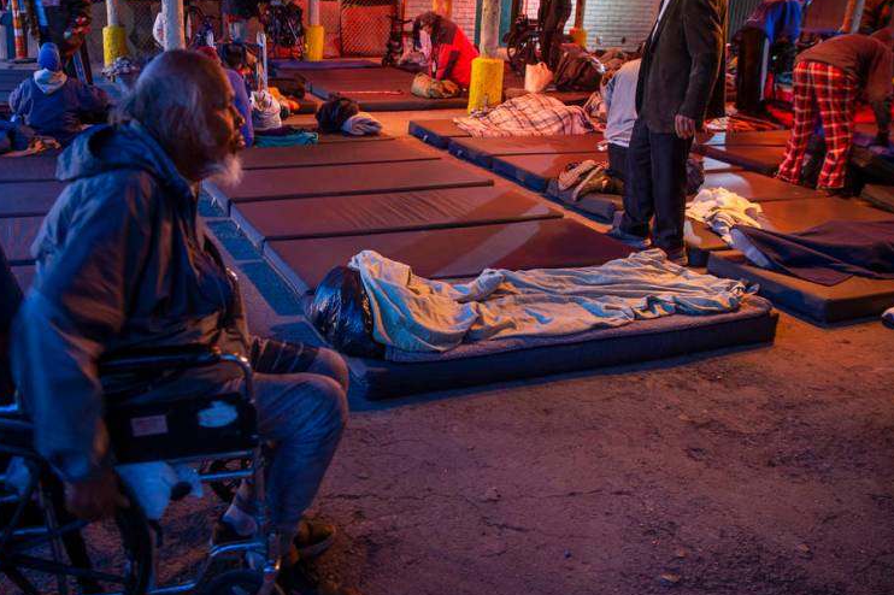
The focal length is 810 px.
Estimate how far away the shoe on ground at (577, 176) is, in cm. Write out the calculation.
Edge pixels: (557, 188), (602, 165)
Actual size ≈ 38.2 cm
Size in pixels = √((602 − 557)² + (188 − 165)²) = 51 px
Depth = focal length × actual size / size in pixels = 810 × 38.2 / 51 = 606.7 cm
